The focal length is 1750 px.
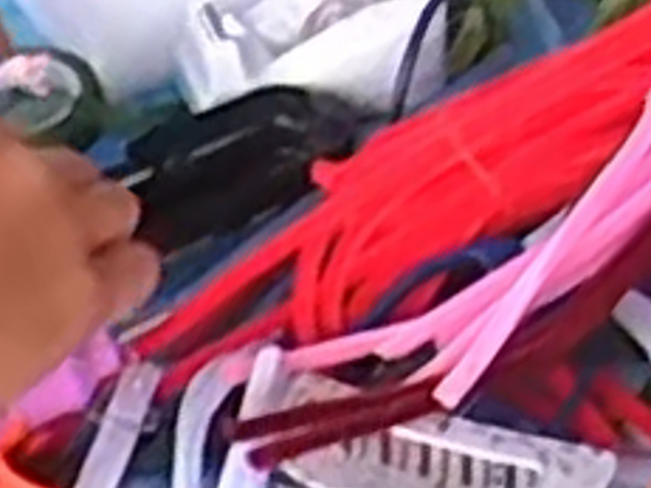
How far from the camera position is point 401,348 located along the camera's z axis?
1.792ft

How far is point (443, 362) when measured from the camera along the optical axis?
53.1 centimetres

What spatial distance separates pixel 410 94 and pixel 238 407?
17.5cm

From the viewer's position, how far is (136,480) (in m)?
0.543

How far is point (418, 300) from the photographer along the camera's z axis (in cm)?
56.5

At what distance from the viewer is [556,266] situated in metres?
0.532

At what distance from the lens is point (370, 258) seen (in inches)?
22.72

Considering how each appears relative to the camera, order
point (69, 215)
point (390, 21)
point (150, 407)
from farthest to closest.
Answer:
1. point (390, 21)
2. point (150, 407)
3. point (69, 215)

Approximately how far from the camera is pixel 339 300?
0.573m

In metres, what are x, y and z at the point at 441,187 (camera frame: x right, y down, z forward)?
(0.038, -0.019, 0.579)

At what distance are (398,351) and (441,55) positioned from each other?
16.2cm

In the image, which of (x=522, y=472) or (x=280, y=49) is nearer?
(x=522, y=472)

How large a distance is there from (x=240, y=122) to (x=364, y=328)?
129mm

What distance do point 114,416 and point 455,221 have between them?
129 millimetres

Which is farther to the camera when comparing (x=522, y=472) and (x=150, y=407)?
(x=150, y=407)

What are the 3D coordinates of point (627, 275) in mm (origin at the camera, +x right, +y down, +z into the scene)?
(96, 10, 552)

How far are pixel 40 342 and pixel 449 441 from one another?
0.413ft

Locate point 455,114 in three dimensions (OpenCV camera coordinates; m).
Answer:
(0.043, -0.043, 0.584)

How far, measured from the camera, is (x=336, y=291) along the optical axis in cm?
57.4

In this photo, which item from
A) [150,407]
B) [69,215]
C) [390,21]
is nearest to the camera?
[69,215]

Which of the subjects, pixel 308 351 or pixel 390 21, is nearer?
pixel 308 351

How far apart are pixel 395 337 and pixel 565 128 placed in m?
0.095

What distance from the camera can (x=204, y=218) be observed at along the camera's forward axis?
2.130 ft
